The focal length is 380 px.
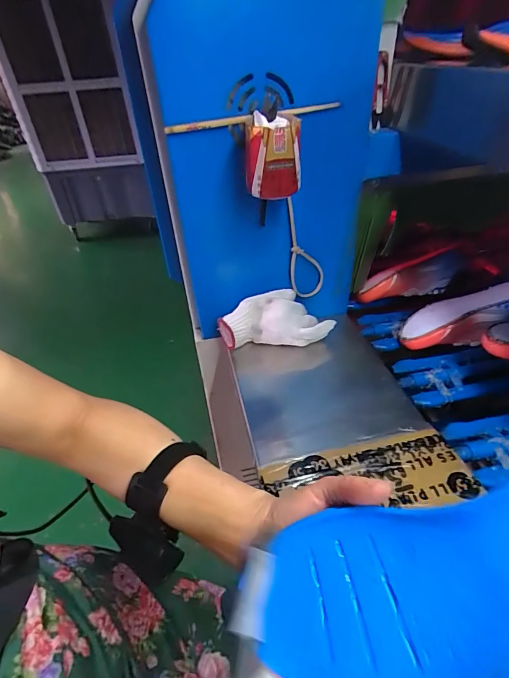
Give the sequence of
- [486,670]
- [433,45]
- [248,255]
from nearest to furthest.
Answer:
[486,670] < [433,45] < [248,255]

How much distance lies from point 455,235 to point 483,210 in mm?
239

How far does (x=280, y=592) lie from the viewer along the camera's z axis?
0.776ft

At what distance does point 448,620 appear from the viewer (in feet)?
0.621

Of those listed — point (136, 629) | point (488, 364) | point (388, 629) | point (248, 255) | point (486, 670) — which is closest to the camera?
point (486, 670)

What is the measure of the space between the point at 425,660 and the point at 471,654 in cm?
2.2

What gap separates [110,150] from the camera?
2492mm

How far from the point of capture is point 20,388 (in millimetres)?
289

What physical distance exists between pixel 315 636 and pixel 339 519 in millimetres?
64

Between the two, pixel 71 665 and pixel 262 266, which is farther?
pixel 262 266

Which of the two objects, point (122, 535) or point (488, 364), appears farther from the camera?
point (488, 364)

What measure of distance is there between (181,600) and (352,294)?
0.593m

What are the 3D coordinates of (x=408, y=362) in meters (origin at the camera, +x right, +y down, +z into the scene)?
(0.263, 0.040, 0.644)

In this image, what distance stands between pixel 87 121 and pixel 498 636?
2.968 meters

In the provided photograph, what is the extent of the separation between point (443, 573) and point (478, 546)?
0.079 feet

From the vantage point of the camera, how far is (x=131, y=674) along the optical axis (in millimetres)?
338

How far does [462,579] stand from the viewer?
191 mm

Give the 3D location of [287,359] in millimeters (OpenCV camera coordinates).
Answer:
(58, 37, 666)

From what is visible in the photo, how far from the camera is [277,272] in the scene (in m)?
0.790

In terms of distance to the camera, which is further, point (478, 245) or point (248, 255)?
point (478, 245)

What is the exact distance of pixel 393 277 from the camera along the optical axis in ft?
2.479

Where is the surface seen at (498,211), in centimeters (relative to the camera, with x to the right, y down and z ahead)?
(47.3, -24.8, 73.1)

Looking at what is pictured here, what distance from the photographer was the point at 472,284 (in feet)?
2.736
